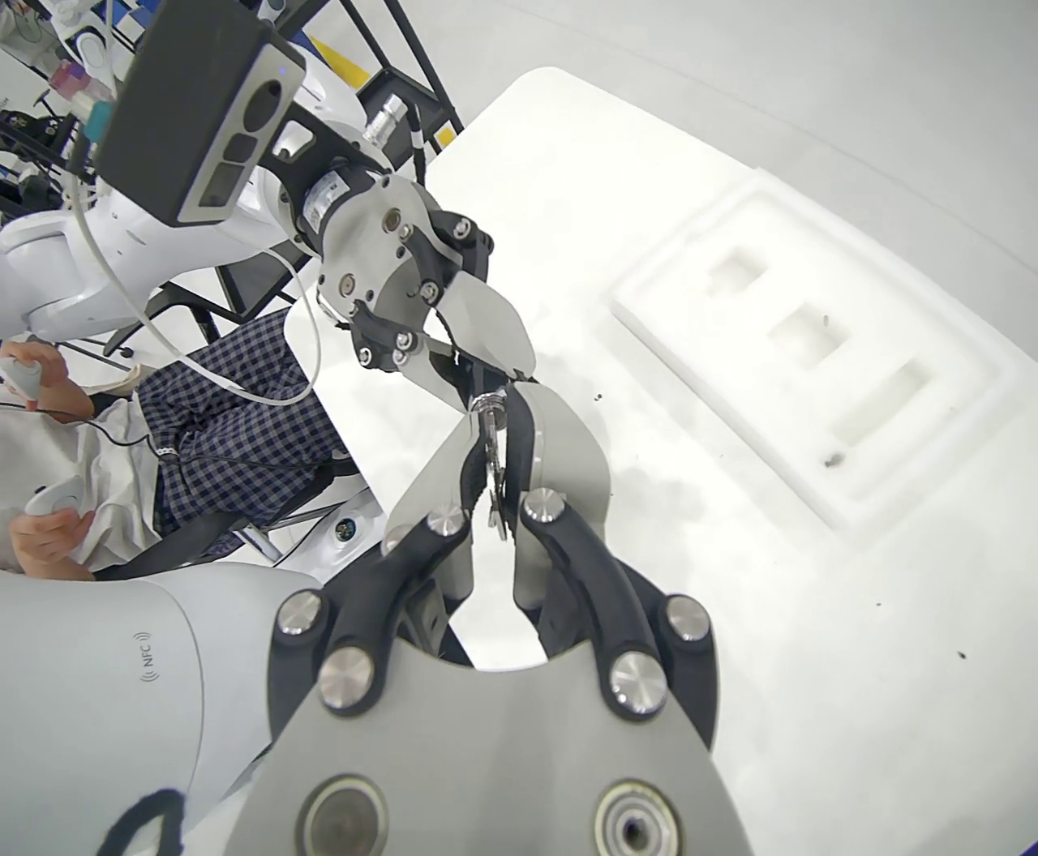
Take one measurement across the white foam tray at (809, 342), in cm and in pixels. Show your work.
True size ≈ 22.2 cm
Edges: (732, 426), (897, 258)
Apparent size = √((897 − 732)² + (426 − 258)²) = 235 px
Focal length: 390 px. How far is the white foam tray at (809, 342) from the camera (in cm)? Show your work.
Depth = focal length × true size / apparent size = 390 × 22.2 / 235 = 36.8 cm
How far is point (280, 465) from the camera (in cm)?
66.3
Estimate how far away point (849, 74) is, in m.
0.997
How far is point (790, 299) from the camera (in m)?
0.361
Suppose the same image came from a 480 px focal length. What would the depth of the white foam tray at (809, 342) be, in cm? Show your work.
Depth = focal length × true size / apparent size = 480 × 22.2 / 235 = 45.3 cm
